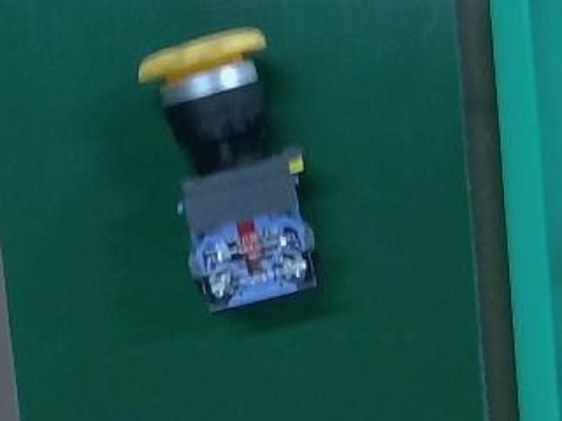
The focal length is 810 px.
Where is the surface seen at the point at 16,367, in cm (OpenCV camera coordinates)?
(-8.4, 5.0, 25.2)

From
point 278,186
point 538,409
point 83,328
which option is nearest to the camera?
point 278,186

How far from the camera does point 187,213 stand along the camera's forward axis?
0.230m

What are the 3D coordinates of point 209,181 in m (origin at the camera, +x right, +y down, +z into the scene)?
(-0.020, -0.008, 0.230)

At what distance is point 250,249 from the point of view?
9.06 inches

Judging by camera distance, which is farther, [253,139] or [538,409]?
[538,409]

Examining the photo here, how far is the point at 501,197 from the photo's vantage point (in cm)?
32.7

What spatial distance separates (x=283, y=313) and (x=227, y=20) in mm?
93

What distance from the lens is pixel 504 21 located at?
0.983 feet

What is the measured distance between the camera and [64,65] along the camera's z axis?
0.247 metres

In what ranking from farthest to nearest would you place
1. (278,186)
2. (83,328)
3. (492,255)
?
(492,255) > (83,328) > (278,186)

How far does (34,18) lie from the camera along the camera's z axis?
0.245m

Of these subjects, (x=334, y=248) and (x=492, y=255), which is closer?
(x=334, y=248)

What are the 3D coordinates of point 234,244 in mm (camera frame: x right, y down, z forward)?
(-13, 10, 230)

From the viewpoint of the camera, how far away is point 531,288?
0.305 metres

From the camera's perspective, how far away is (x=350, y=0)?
25.2 centimetres

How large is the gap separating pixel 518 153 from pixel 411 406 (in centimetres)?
10.2

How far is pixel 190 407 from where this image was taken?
0.257 meters

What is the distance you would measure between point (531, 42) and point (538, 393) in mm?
128

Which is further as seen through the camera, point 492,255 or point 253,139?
point 492,255

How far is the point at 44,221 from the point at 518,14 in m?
0.183

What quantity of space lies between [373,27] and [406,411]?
12.1cm

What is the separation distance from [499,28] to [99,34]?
0.145 metres
